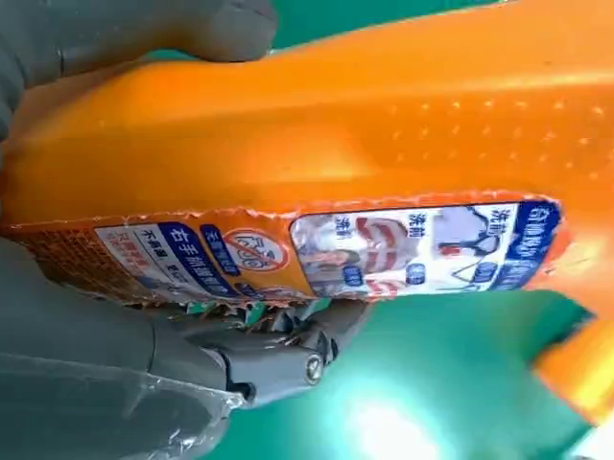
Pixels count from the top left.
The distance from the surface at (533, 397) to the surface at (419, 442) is 4 in.
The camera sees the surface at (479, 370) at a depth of 12 in.
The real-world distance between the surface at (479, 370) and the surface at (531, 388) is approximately 3 in.
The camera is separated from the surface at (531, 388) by 13 in.
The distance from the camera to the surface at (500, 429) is 14 in.
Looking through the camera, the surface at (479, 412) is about 13 in away.
